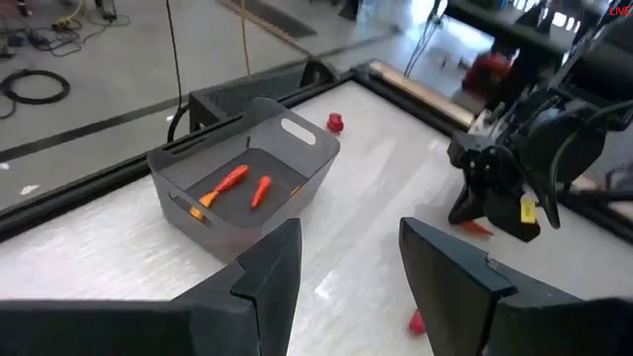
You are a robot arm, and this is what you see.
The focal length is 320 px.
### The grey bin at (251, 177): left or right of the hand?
The grey bin at (251, 177)? left.

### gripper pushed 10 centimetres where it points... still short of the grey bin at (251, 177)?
Yes.

